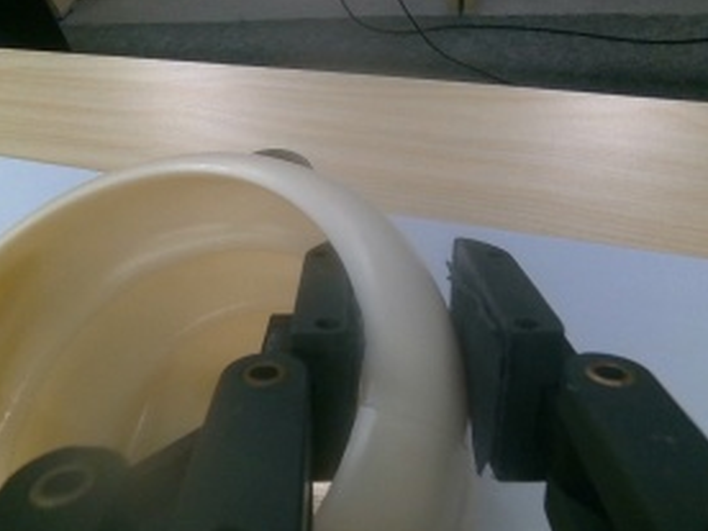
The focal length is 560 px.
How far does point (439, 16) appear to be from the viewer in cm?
138.5

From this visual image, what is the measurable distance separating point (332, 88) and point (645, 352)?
0.20 metres

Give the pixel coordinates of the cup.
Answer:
(129, 329)

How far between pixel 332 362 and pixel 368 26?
1.48m

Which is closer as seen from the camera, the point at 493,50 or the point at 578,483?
the point at 578,483

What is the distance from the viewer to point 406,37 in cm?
137.3

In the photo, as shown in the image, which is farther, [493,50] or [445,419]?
[493,50]

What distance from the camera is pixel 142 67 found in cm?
32.9

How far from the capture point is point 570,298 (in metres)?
0.19

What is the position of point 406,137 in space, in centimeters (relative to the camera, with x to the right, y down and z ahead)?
(2.5, -6.2, 26.9)

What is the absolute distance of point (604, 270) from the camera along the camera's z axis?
0.632 ft

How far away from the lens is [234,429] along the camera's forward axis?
6.1 centimetres

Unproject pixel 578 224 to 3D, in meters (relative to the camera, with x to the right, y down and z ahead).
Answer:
(0.093, -0.017, 0.231)

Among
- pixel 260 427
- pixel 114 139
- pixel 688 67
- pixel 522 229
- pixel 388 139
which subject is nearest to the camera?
pixel 260 427

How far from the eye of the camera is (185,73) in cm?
32.1

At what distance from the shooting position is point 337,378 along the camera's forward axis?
0.254 feet

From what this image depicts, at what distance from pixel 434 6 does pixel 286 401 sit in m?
1.50

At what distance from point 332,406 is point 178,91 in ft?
0.92
